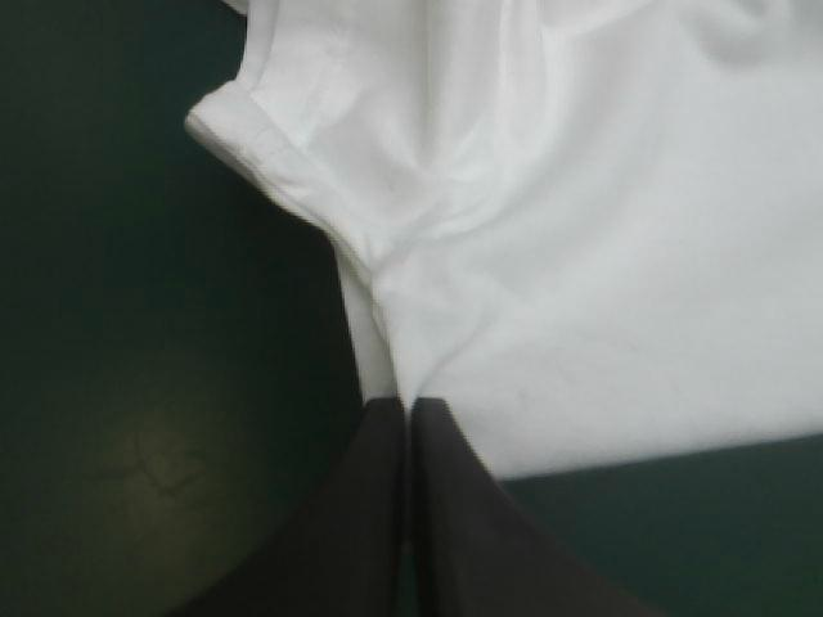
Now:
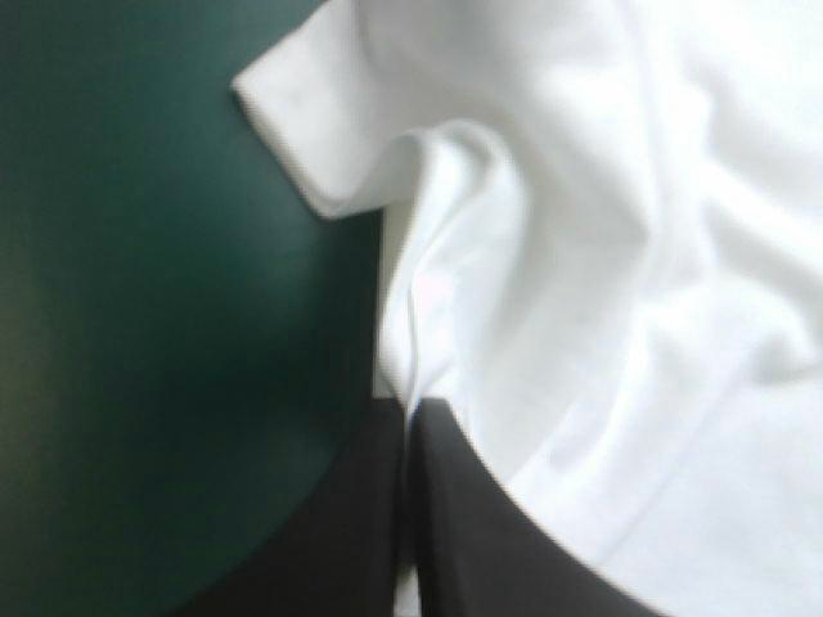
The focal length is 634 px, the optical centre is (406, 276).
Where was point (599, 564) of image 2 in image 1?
[559, 350]
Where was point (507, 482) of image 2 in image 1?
[430, 267]
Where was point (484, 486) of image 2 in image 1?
on the gripper
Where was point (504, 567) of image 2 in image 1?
on the gripper
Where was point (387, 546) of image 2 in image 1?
on the gripper
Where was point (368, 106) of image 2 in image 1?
out of view
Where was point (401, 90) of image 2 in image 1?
out of view
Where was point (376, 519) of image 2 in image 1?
on the gripper
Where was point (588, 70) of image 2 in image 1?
out of view
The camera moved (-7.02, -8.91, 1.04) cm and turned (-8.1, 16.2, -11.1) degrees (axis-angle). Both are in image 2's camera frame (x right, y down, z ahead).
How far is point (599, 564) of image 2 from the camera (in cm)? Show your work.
In image 1: (559, 350)
Lens distortion: small
Without the rotation = (559, 350) rotated by (8.1, -16.2, 11.1) degrees = (369, 269)
Shift in y = 269 − 564 = -295 px
Pixels from centre = 269 − 276 = -7 px
Depth = (focal length × move down − pixels from centre × move ahead) ÷ shift = (634 × (-8.91) − (-7) × 1.04) ÷ (-295) = (-5648.94 − (-7.28)) ÷ (-295) = -5641.66 ÷ (-295) = 19.1 cm
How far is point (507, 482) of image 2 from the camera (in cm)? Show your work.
In image 1: (430, 267)
Lens distortion: small
Without the rotation = (430, 267) rotated by (8.1, -16.2, 11.1) degrees = (258, 162)
Shift in y = 162 − 482 = -320 px
Pixels from centre = 162 − 276 = -114 px
Depth = (focal length × move down − pixels from centre × move ahead) ÷ shift = (634 × (-8.91) − (-114) × 1.04) ÷ (-320) = (-5648.94 − (-118.56)) ÷ (-320) = -5530.38 ÷ (-320) = 17.3 cm
